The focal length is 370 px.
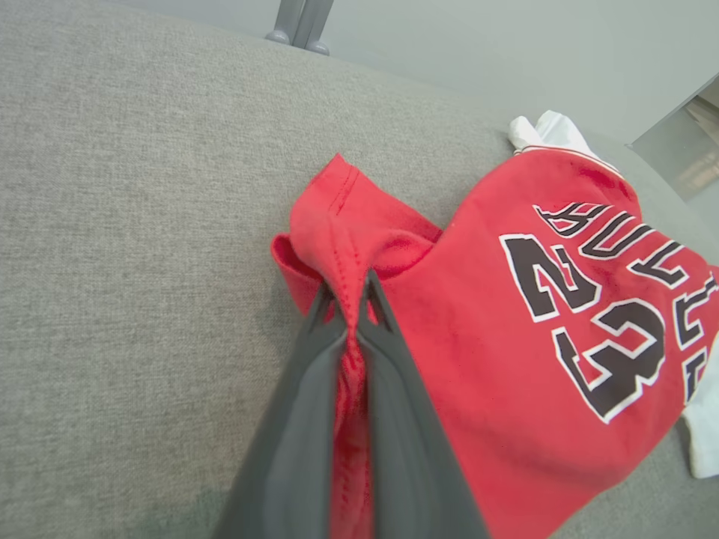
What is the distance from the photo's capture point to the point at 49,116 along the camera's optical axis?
14.8 cm

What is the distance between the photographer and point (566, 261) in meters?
0.216

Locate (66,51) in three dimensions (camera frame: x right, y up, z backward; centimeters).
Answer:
(-15.4, 11.5, -17.4)

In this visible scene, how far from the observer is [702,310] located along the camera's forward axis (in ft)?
0.669

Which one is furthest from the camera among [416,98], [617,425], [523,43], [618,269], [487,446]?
[523,43]

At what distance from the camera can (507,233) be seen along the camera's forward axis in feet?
0.652

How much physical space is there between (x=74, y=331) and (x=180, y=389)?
0.130 ft

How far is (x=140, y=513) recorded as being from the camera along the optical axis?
0.101m

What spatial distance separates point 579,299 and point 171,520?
0.207 meters

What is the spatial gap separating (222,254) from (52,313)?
2.42 inches

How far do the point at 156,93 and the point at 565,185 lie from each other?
27.2 cm

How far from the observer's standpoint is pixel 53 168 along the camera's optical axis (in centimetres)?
13.7

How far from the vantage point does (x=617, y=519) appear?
17.7 cm

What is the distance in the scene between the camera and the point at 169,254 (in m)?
0.141

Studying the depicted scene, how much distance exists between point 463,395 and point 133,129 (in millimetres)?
187

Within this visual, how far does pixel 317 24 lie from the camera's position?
0.535 meters

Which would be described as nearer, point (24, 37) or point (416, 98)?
point (24, 37)

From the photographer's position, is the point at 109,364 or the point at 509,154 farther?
the point at 509,154

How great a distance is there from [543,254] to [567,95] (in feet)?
2.590

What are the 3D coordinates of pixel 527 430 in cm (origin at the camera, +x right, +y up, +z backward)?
(6.3, -6.0, -14.1)

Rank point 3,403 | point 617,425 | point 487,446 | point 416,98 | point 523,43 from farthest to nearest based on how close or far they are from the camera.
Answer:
point 523,43 > point 416,98 > point 617,425 > point 487,446 > point 3,403

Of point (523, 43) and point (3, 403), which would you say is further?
point (523, 43)

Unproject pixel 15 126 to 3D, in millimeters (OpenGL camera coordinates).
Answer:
(-145, 61, -139)
